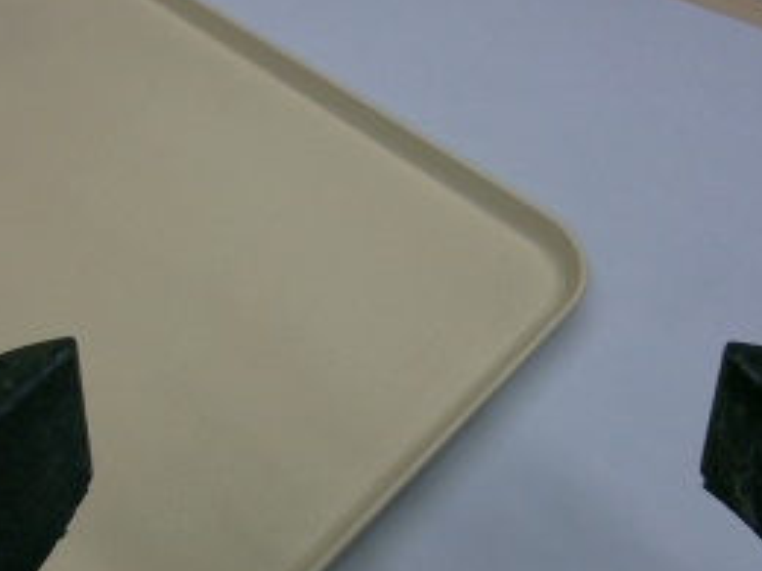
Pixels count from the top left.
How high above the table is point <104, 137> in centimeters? It's 0.0 centimeters up.
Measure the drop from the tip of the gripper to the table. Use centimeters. I'd estimate 10.0 centimeters.
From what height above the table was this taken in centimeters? The camera is at 19.4 centimeters.
